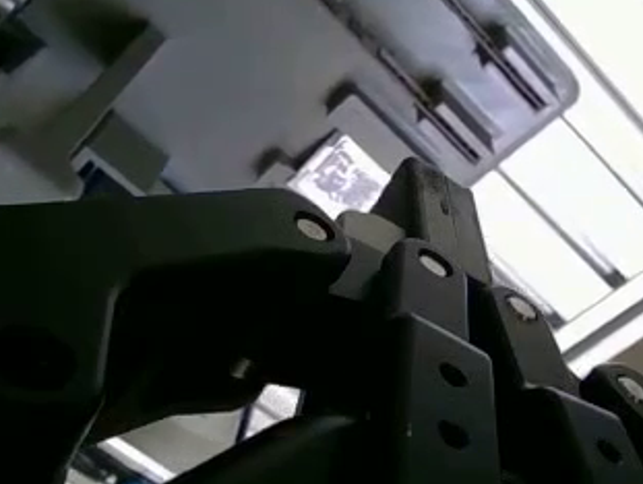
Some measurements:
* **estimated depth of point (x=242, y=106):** 0.37 m
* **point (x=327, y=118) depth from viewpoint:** 0.37 m
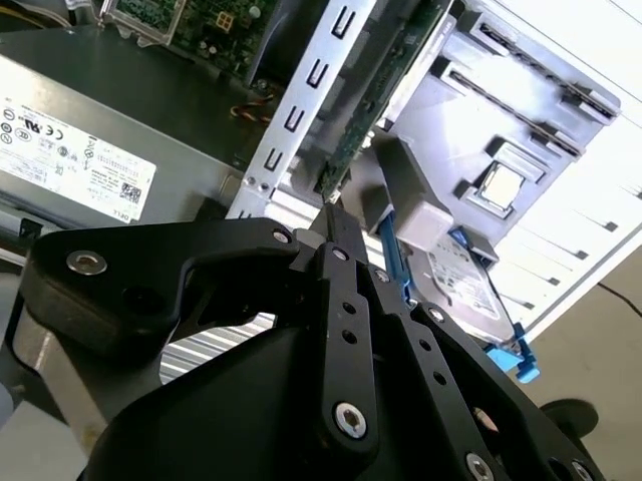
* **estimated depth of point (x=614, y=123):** 0.35 m
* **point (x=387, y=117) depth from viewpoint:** 0.27 m
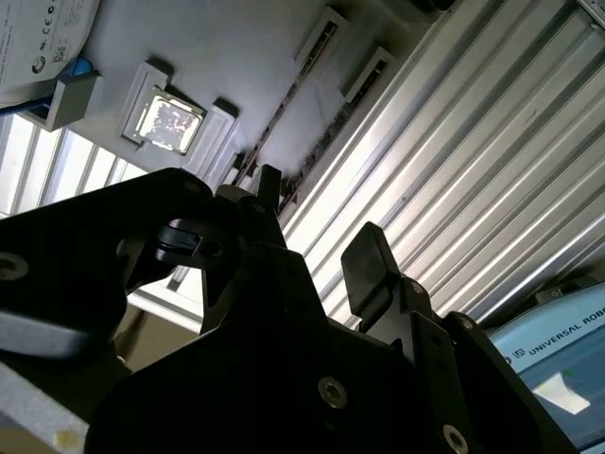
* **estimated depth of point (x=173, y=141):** 0.25 m
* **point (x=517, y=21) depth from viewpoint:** 0.23 m
